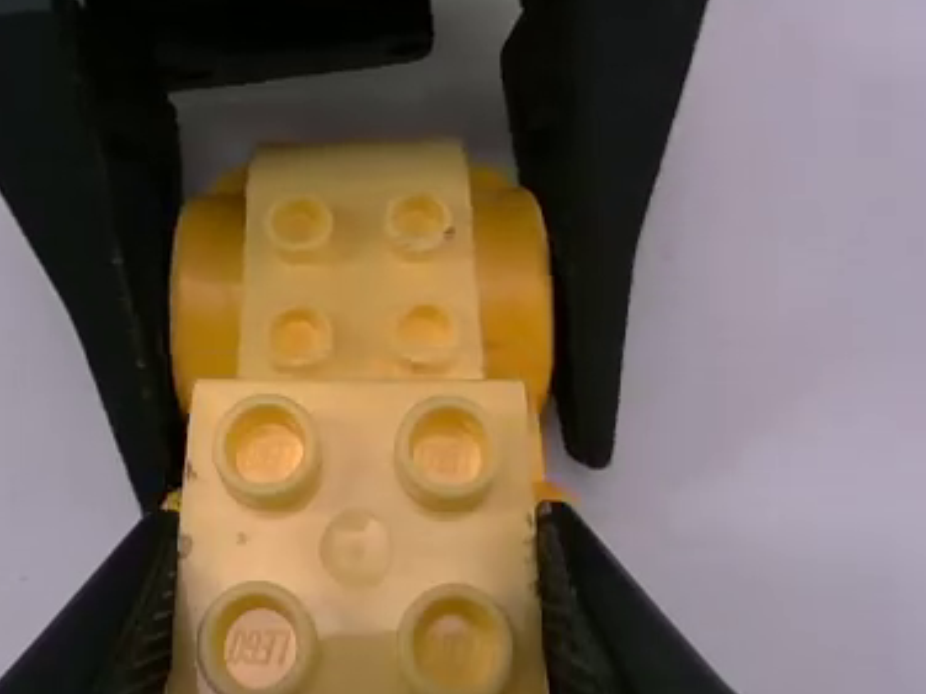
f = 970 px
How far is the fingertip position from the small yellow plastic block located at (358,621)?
1.5 centimeters
